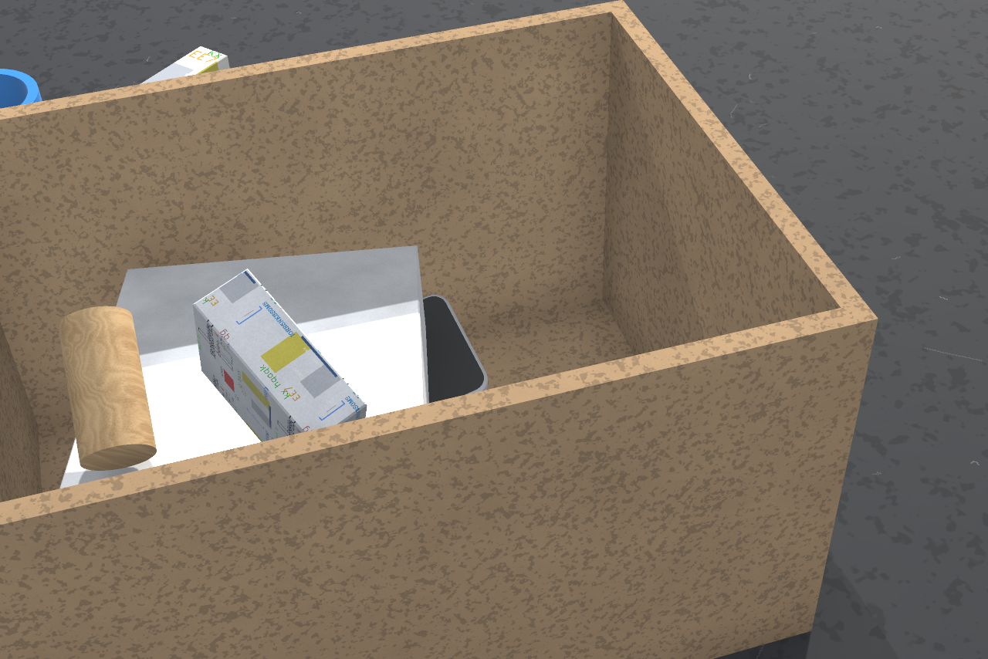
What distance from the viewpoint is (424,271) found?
85.0cm

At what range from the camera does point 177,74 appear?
1020 millimetres

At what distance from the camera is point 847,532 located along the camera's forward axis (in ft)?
2.480

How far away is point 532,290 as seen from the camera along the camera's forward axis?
88.7cm

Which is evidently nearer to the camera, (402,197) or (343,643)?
(343,643)

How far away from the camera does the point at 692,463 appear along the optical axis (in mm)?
587

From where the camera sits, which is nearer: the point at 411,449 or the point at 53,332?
the point at 411,449

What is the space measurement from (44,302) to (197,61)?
0.320m

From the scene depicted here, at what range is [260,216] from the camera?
78.6cm

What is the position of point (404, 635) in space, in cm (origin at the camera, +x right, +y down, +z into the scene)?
(-4.1, 13.9, 60.5)

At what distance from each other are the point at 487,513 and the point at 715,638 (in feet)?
0.601

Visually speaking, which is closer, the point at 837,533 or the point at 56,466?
the point at 837,533

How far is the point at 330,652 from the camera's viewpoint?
23.50 inches

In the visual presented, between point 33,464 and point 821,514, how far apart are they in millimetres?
454

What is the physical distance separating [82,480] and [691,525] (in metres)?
0.280

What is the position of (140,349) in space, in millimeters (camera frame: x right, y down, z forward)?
(-184, 10, 691)

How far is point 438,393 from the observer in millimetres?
776
